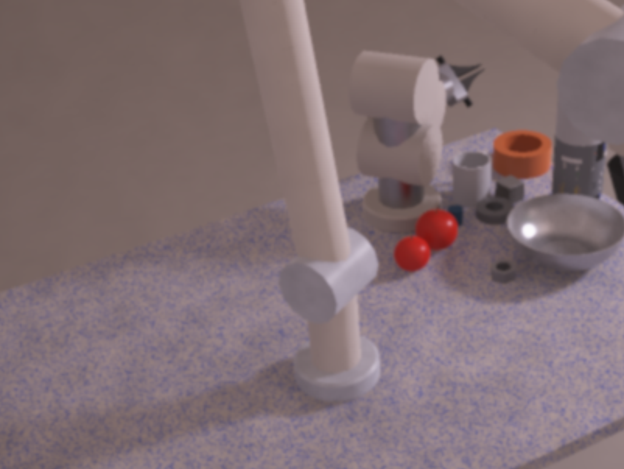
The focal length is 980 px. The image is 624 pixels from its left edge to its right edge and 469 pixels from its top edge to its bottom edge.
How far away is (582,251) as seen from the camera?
165.3cm

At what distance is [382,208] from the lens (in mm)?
1768

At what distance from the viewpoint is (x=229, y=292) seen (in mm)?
1646

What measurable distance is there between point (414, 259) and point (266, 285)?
0.253m

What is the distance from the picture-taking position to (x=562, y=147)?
167.3cm

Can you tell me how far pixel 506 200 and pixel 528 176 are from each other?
12.1 cm

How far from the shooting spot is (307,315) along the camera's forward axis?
1.333 meters

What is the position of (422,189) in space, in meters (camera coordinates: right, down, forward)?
(0.199, -0.081, 1.766)

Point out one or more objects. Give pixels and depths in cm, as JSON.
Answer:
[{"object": "mug", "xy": [470, 178], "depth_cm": 177.8}, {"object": "block", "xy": [509, 189], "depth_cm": 178.5}]

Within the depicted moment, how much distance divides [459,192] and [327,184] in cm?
60.8

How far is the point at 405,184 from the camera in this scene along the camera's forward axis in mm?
1734

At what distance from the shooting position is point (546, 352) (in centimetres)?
144.5

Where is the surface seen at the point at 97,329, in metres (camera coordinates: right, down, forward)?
(-0.351, 0.155, 1.588)

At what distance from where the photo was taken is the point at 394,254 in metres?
1.642
